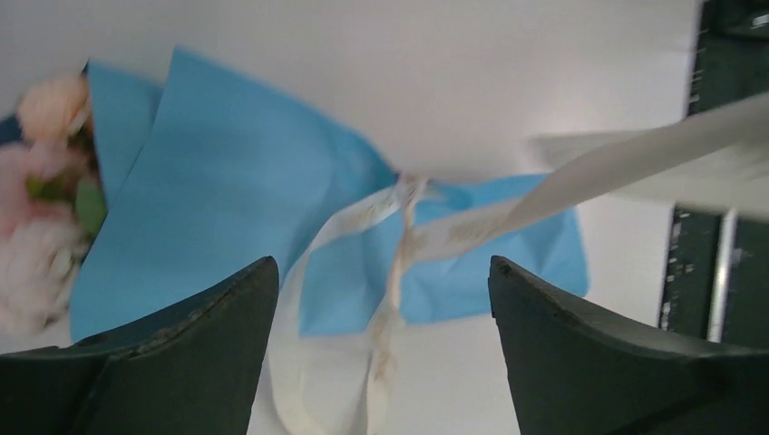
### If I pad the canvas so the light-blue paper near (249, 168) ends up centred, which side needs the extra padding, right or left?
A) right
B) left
B)

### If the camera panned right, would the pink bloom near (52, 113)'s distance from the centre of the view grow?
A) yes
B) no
A)

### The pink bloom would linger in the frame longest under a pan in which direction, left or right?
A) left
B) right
A)

